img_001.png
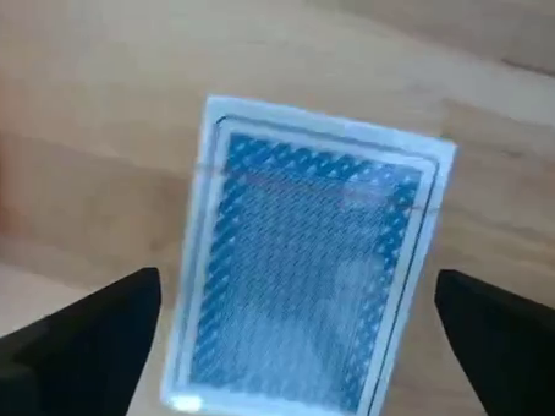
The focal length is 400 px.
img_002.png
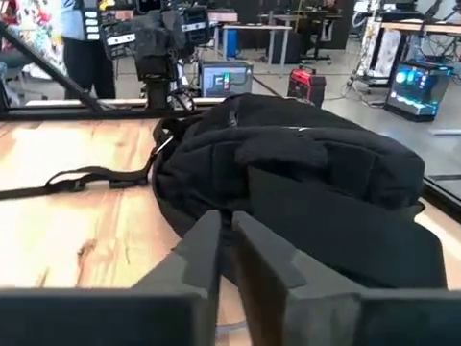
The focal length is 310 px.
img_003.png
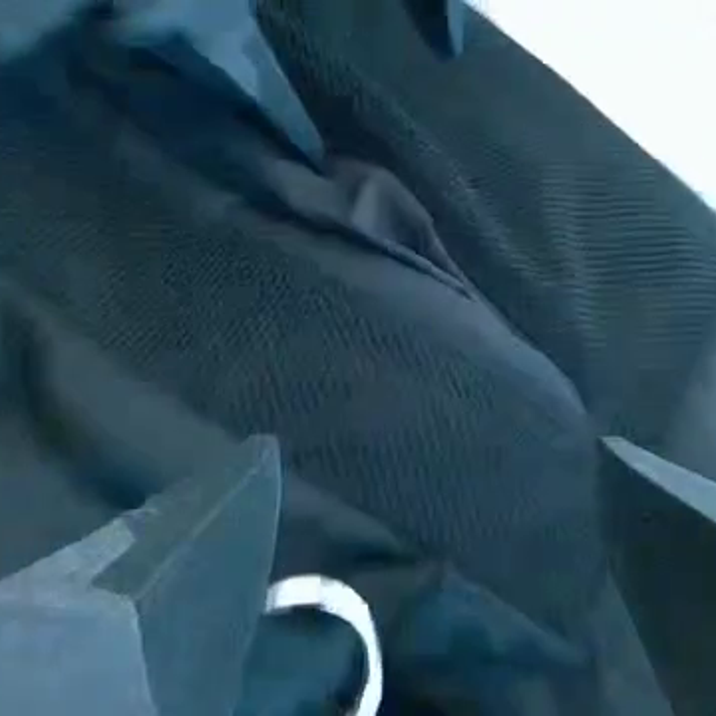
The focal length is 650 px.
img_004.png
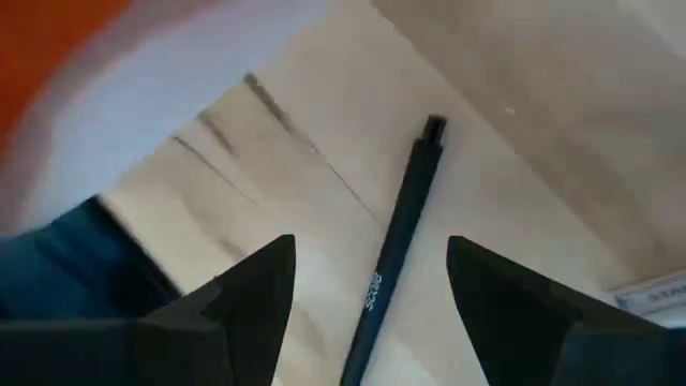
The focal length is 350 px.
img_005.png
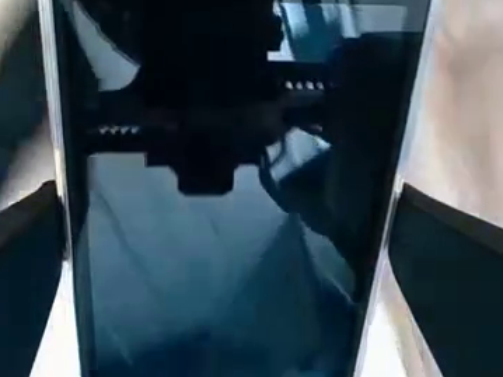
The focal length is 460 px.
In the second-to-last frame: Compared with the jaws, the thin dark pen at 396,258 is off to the right.
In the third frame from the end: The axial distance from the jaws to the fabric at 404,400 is 3 in.
